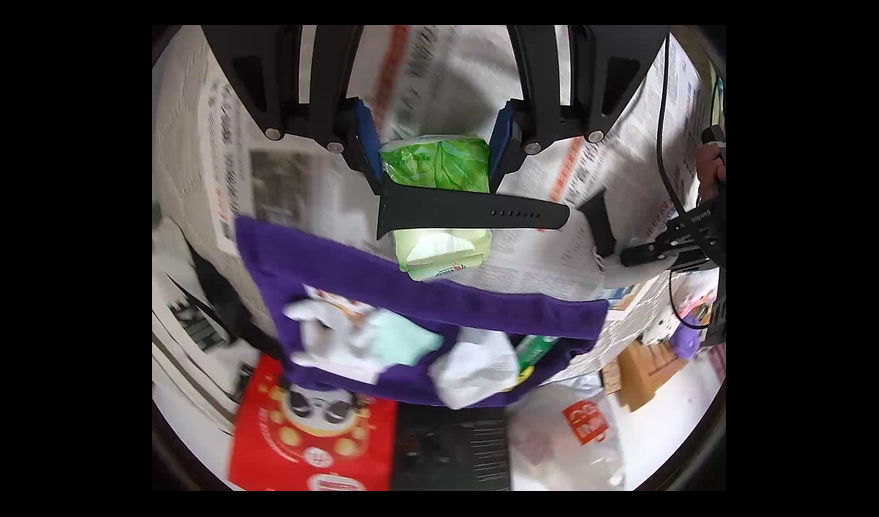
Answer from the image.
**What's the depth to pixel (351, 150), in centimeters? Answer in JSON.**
{"result_cm": 7.5}

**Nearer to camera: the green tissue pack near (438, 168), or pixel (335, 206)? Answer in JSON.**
{"result": "green tissue pack near (438, 168)"}

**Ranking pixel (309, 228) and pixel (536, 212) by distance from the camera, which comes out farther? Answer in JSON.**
{"result": "pixel (309, 228)"}

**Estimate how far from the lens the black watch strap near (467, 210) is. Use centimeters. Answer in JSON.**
{"result_cm": 10.8}

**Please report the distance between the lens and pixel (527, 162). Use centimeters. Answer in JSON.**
{"result_cm": 12.4}

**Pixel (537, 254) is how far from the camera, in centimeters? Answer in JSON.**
{"result_cm": 16.2}

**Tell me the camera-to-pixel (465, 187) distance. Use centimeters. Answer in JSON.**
{"result_cm": 10.2}

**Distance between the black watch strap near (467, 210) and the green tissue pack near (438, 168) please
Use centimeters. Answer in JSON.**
{"result_cm": 2.6}

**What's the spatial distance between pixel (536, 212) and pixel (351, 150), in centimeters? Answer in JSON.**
{"result_cm": 10.5}

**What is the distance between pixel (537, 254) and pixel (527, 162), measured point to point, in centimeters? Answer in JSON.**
{"result_cm": 7.5}

